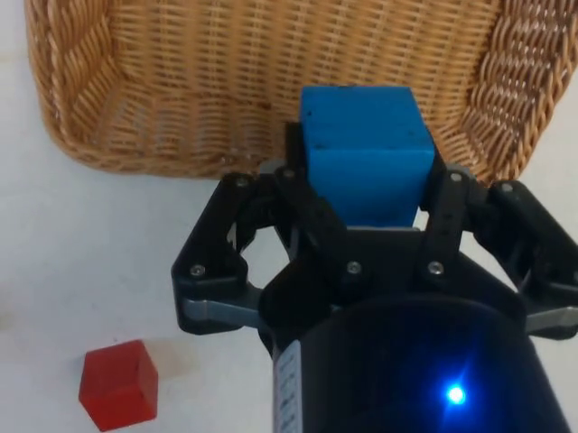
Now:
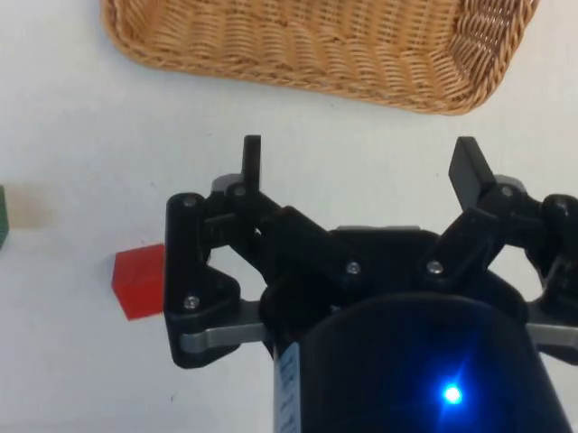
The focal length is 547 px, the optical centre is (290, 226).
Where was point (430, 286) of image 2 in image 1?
on the gripper
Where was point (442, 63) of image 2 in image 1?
[455, 142]
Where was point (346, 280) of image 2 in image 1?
moved
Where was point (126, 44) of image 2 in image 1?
[75, 149]
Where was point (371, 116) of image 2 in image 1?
hidden
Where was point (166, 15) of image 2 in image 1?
[125, 106]
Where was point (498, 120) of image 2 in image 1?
hidden
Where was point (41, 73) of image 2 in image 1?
out of view
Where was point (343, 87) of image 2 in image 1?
hidden
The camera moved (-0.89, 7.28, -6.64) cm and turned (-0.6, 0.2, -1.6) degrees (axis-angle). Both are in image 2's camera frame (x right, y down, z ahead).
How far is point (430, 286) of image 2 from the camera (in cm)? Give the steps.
In image 1: it moves with the camera, so can't triangulate
Estimated depth ~ 13.2 cm
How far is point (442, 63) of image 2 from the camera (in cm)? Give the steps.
In image 1: (455, 142)
Lens distortion: small
With the camera's turn undone = (455, 142) rotated by (0.6, -0.2, 1.6) degrees = (456, 141)
Parallax in y = 141 - 63 = 78 px
Pixels from centre = 141 - 226 = -85 px
Depth = (focal length * move down - pixels from centre * move ahead) / parallax = (547 * 7.28 - (-85) * (-6.64)) / 78 = (3982.16 - 564.4) / 78 = 3417.76 / 78 = 43.8 cm
